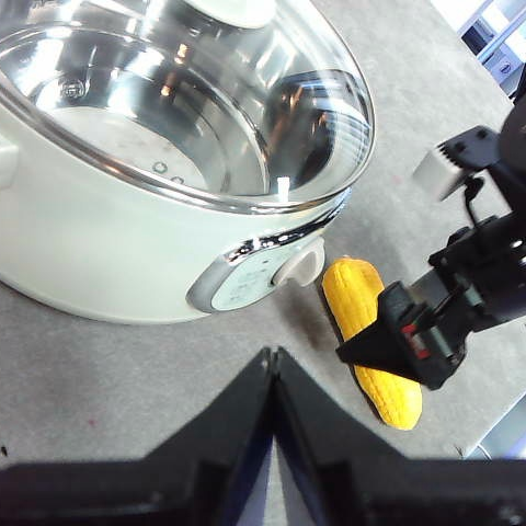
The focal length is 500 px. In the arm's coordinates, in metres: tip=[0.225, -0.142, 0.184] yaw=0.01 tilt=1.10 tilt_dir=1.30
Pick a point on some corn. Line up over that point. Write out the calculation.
Corn: at (353, 285)
Going straight down, the gripper lands at: (110, 507)
Error right in the picture ≈ 0.146 m
Error up in the picture ≈ 0.165 m
Picture right, in the arm's axes = (cos(yaw), sin(yaw)) = (cos(0.01), sin(0.01)) = (1.000, 0.010)
Picture up, in the arm's axes = (-sin(yaw), cos(yaw)) = (-0.010, 1.000)
Move = error right × picture right + error up × picture up = 0.146 × (1.000, 0.010) + 0.165 × (-0.010, 1.000) = (0.144, 0.166) m
New position = tip + move = (0.225, -0.142) + (0.144, 0.166) = (0.369, 0.024) m
Length of the move = √(0.144² + 0.166²) = 0.220 m
Already lined up (within 0.02 m)? 0.220 ≥ 0.02, so no
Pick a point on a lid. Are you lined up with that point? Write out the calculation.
Lid: at (209, 112)
Going straight down, the gripper lands at: (110, 507)
Error right in the picture ≈ 0.010 m
Error up in the picture ≈ 0.274 m
Picture right, in the arm's axes = (cos(yaw), sin(yaw)) = (cos(0.01), sin(0.01)) = (1.000, 0.010)
Picture up, in the arm's axes = (-sin(yaw), cos(yaw)) = (-0.010, 1.000)
Move = error right × picture right + error up × picture up = 0.010 × (1.000, 0.010) + 0.274 × (-0.010, 1.000) = (0.007, 0.274) m
New position = tip + move = (0.225, -0.142) + (0.007, 0.274) = (0.232, 0.132) m
Length of the move = √(0.007² + 0.274²) = 0.274 m
Lined up (within 0.02 m)? 0.274 ≥ 0.02, so no
